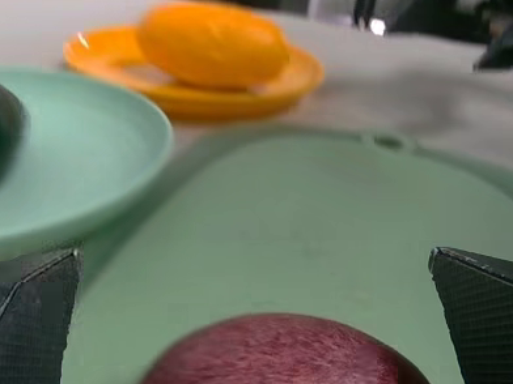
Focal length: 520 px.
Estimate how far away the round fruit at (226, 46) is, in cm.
35.7
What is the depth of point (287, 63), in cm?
36.6
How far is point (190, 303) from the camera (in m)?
0.174
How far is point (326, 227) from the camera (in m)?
0.223
